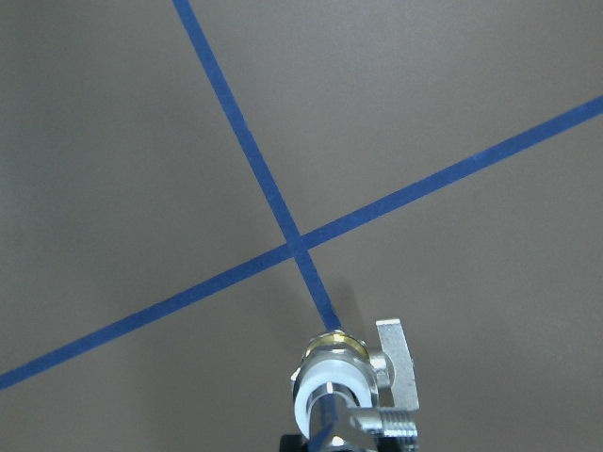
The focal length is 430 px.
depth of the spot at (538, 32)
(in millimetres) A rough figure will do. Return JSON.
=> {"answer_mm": 266}
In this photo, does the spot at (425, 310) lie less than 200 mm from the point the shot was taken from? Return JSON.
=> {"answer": false}
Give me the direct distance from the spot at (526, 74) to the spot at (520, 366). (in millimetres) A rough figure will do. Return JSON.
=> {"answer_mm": 179}
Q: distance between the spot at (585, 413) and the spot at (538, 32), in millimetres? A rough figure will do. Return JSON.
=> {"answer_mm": 233}
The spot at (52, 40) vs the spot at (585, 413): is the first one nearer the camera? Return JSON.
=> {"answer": false}
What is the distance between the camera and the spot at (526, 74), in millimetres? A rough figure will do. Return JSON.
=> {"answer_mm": 267}
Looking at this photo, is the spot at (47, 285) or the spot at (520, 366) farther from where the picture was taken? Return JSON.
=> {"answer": "spot at (47, 285)"}
